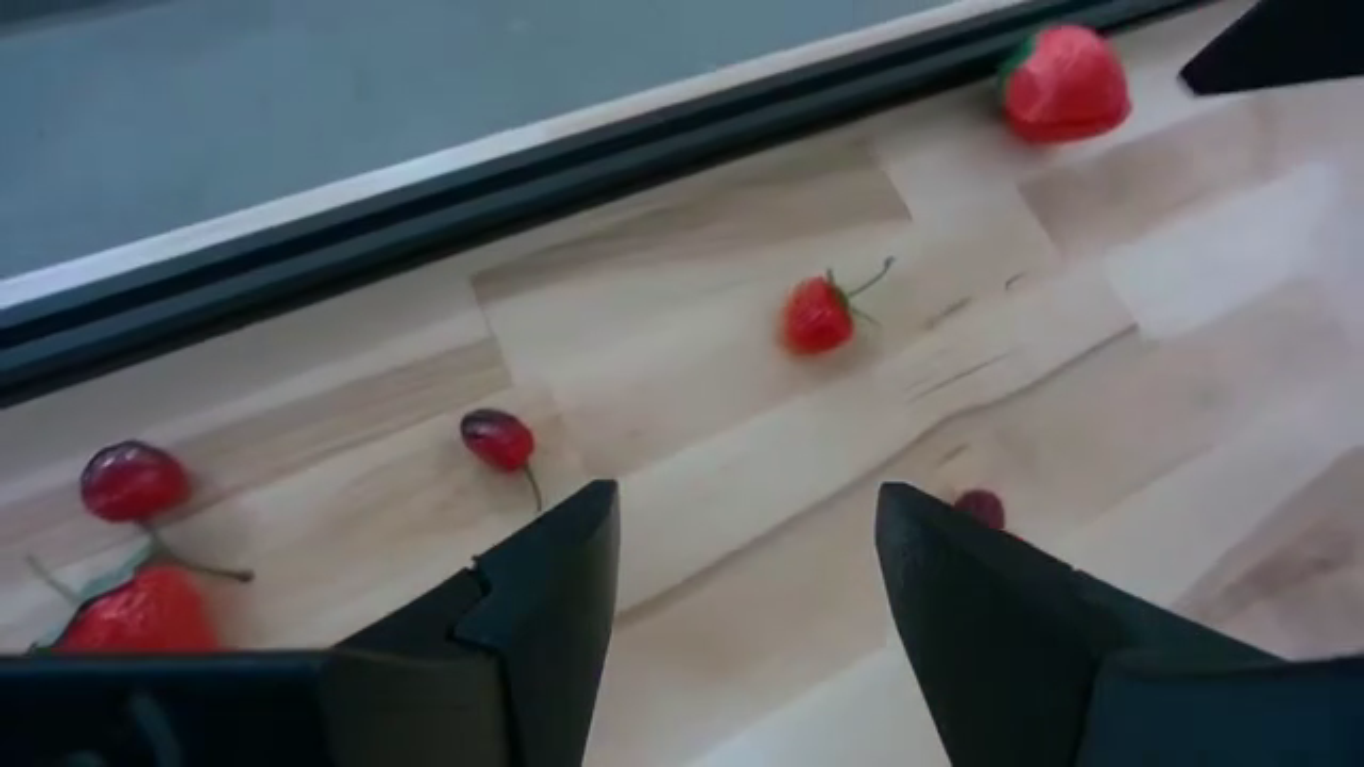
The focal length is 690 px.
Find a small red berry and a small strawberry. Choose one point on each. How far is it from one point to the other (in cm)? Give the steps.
Small red berry: at (135, 478), depth ≈ 19.2 cm
Small strawberry: at (817, 312), depth ≈ 24.4 cm
Difference in the image plane ≈ 20.8 cm
Depth difference = 24.4 - 19.2 = 5.2 cm
Straight-line distance = √(difference in the image plane² + depth difference²) = √(20.8² + 5.2²) = 21.4 cm
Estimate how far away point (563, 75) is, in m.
1.275
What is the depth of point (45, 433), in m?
0.207
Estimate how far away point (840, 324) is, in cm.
24.5
